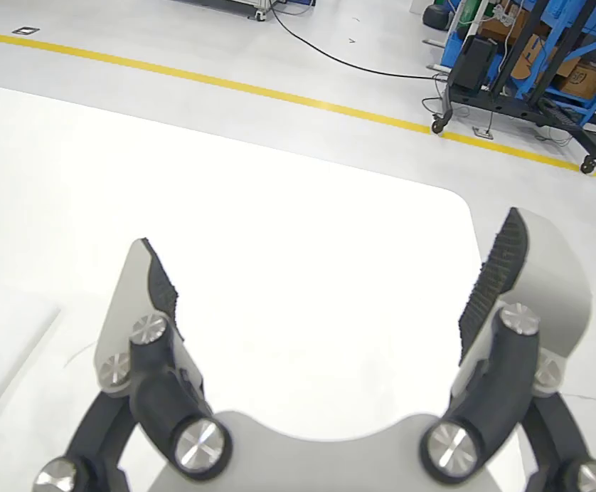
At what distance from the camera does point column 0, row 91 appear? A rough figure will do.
Around 0.4 metres.
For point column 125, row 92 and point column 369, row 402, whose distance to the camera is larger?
The farther one is point column 125, row 92.
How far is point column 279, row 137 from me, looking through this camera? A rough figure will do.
Estimated at 1.6 metres.
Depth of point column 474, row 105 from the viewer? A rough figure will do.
Roughly 1.9 metres from the viewpoint.
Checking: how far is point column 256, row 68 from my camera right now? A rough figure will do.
The depth is 2.1 metres.
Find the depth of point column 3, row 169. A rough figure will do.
0.4 metres from the camera.
